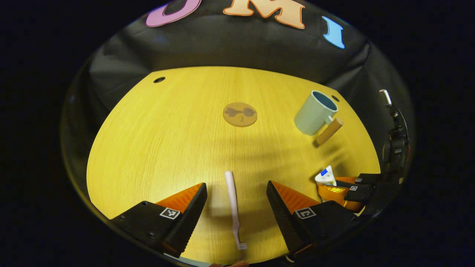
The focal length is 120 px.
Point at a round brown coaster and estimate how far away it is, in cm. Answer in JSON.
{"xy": [239, 114], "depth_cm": 28.1}
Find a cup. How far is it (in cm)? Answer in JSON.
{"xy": [314, 112], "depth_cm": 20.6}
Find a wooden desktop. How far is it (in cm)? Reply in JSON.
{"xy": [167, 137], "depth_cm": 22.7}
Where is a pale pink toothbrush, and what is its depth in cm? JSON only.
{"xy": [233, 208], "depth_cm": 14.9}
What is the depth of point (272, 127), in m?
0.27
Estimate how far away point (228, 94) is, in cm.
33.7
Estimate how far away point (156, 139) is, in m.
0.22
